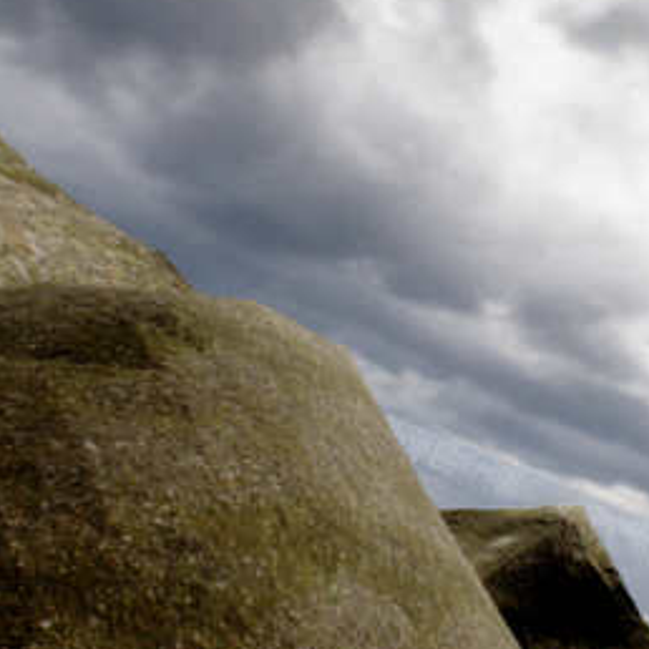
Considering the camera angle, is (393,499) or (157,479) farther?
(393,499)

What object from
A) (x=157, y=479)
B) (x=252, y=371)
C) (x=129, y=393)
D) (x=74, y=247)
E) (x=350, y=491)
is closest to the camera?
(x=157, y=479)

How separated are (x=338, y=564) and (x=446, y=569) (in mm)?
2597

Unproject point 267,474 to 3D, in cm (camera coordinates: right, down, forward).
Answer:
(-53, 155, 847)

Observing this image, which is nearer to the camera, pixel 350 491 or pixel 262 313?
pixel 350 491

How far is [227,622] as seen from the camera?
6712mm

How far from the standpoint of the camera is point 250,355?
34.4ft

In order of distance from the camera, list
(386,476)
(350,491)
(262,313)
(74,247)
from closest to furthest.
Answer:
(350,491), (386,476), (262,313), (74,247)

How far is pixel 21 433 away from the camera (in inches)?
300

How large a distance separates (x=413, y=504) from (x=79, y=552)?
5.40 metres

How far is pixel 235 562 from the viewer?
7.24m

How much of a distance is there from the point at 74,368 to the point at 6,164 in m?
55.9

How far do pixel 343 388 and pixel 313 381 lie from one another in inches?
42.4

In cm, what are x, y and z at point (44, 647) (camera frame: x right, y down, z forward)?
(-189, 224, 589)

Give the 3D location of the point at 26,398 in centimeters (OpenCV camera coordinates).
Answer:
(-279, 71, 810)

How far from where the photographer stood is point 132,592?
6506mm

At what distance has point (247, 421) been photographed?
8.99 meters

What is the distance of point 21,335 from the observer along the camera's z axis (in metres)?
9.43

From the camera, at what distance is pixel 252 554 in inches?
292

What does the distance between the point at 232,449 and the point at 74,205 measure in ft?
173

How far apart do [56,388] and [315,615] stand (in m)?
3.38

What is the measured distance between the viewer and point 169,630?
6392mm
